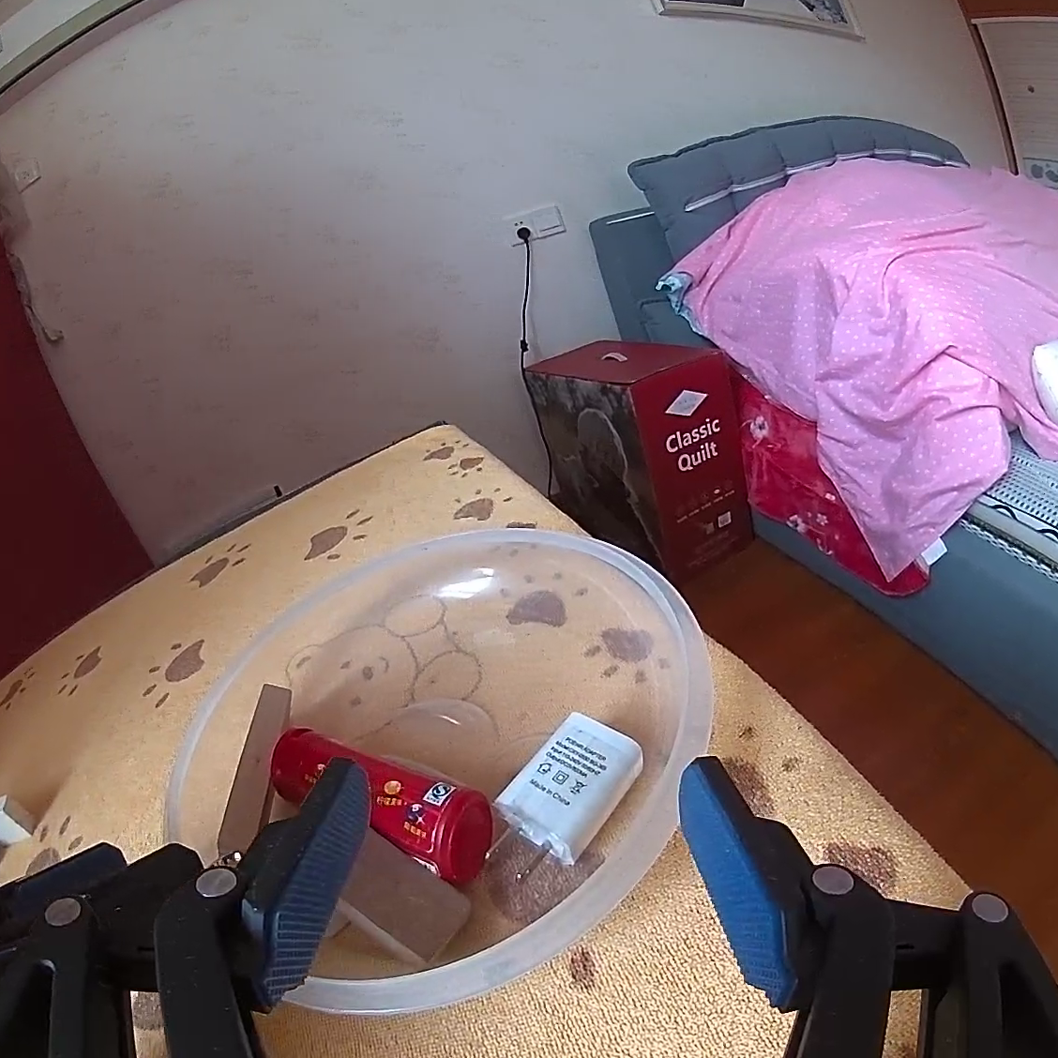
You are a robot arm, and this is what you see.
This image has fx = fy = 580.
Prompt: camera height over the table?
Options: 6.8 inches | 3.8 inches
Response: 6.8 inches

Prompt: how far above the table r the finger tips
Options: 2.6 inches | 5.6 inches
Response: 2.6 inches

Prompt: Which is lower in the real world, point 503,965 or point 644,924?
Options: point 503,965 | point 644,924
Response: point 644,924

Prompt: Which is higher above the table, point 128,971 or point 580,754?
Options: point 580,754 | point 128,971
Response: point 128,971

